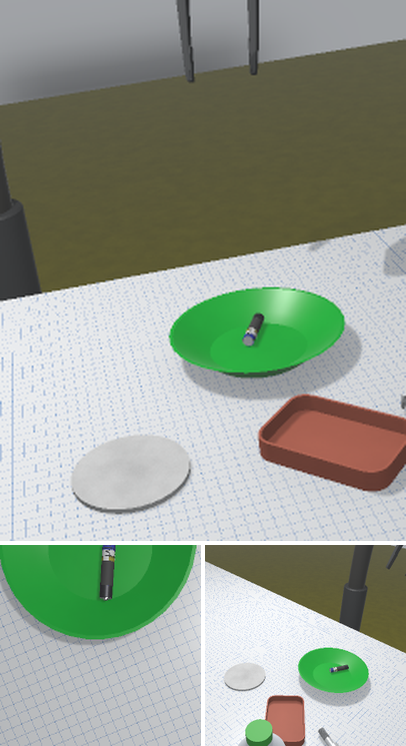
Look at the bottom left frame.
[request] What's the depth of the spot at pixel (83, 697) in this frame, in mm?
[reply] 328 mm
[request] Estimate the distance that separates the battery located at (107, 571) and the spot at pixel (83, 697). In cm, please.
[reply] 10.5 cm
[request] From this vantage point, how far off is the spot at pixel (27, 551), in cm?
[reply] 32.9 cm
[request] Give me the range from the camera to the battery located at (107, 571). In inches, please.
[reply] 12.4 in
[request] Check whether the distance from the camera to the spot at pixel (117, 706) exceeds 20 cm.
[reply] Yes
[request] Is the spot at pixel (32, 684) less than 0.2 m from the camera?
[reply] No
